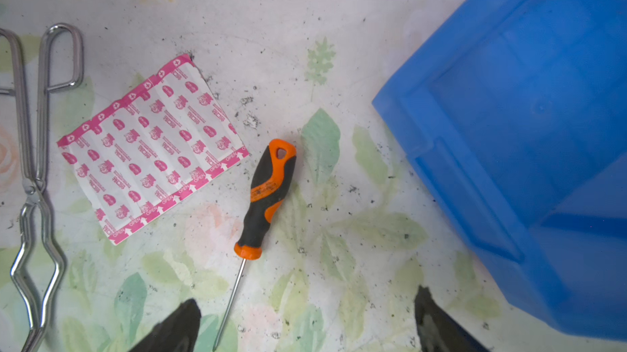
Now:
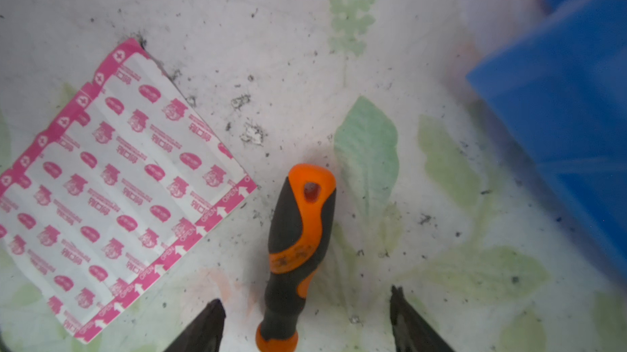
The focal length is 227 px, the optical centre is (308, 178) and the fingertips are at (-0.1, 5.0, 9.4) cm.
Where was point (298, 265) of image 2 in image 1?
[267, 194]
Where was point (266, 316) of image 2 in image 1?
[242, 232]
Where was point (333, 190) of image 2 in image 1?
[294, 155]
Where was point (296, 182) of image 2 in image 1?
[272, 147]
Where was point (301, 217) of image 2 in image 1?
[272, 166]
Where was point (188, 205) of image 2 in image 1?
[203, 159]
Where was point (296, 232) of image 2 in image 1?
[268, 174]
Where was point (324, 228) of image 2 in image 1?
[285, 175]
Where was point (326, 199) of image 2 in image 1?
[288, 158]
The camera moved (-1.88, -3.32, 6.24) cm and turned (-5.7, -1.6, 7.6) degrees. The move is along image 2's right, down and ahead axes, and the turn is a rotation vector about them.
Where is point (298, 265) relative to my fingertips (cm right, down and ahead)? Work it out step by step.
Same point in image 1: (267, 194)
Lens distortion: small
Without the rotation = (267, 194) rotated by (5.7, 1.6, -7.6) degrees = (275, 176)
Parallax in y = 176 − 265 = -89 px
Pixels from centre = 176 − 178 = -2 px
Depth = (focal length × move down − pixels from centre × move ahead) ÷ parallax = (227 × (-3.32) − (-2) × 6.24) ÷ (-89) = (-753.64 − (-12.48)) ÷ (-89) = -741.16 ÷ (-89) = 8.3 cm
Right of the camera ≈ -0.4 cm
Down from the camera ≈ 3.0 cm
From the fingertips = (right, down, depth) − fingertips = (-0.4, 3.0, 8.3) − (-0.1, 5.0, 9.4) = (-0.3, -2.0, -1.1) cm
Between the fingers? no
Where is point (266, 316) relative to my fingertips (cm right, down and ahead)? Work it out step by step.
Same point in image 1: (242, 232)
Lens distortion: small
Without the rotation = (242, 232) rotated by (5.7, 1.6, -7.6) degrees = (256, 216)
Parallax in y = 216 − 316 = -100 px
Pixels from centre = 216 − 178 = 38 px
Depth = (focal length × move down − pixels from centre × move ahead) ÷ parallax = (227 × (-3.32) − 38 × 6.24) ÷ (-100) = (-753.64 − 237.12) ÷ (-100) = -990.76 ÷ (-100) = 9.9 cm
Right of the camera ≈ -1.8 cm
Down from the camera ≈ 5.7 cm
From the fingertips = (right, down, depth) − fingertips = (-1.8, 5.7, 9.9) − (-0.1, 5.0, 9.4) = (-1.7, 0.7, 0.5) cm
Between the fingers? yes
